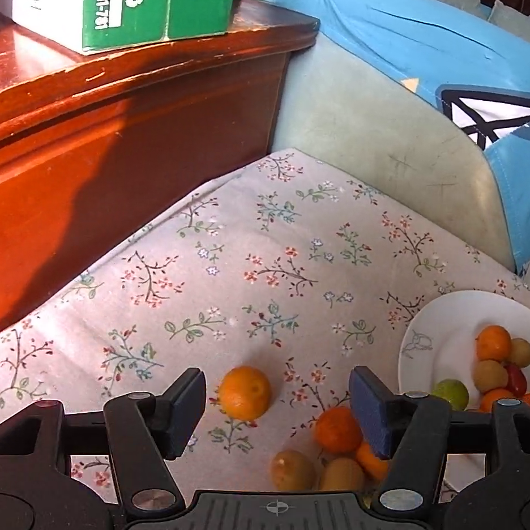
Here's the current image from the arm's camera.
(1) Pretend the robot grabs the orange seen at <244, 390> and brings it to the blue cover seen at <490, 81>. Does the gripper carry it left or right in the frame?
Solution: Right.
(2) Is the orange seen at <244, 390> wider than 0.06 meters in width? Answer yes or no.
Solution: No.
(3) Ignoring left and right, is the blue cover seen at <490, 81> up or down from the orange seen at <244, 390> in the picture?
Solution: Up.
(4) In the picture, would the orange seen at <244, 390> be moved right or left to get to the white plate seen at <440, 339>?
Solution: Right.
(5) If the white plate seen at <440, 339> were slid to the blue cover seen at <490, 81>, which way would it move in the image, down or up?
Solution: Up.
